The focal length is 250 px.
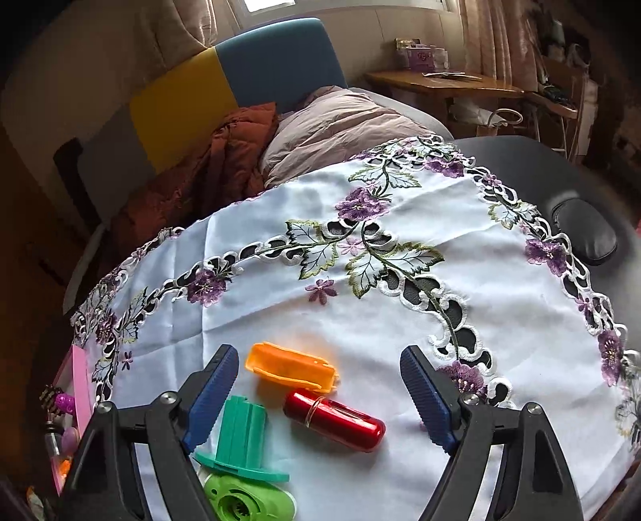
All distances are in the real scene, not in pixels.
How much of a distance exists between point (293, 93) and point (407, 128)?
481mm

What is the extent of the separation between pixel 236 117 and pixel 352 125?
1.057ft

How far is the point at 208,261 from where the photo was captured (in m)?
0.293

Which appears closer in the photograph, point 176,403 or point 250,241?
point 176,403

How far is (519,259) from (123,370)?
0.478 metres

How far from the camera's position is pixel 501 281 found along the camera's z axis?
183mm

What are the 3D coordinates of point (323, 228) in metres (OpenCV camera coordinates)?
(0.005, -0.059, 0.278)

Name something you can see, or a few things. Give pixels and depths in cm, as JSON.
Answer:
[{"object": "embroidered white tablecloth", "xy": [501, 329], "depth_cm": 16.0}]

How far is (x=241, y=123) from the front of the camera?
0.508 meters

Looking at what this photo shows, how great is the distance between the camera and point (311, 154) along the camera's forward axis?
434 mm

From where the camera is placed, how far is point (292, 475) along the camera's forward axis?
0.458ft

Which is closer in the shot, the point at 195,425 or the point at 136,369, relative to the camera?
the point at 195,425

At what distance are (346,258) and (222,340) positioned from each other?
14.8 cm

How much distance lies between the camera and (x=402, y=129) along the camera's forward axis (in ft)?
1.299

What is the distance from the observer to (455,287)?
19.5 cm

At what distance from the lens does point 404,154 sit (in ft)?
1.091

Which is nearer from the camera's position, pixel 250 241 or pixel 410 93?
pixel 250 241

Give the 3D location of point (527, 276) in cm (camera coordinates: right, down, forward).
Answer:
(20.3, -0.4, 17.6)
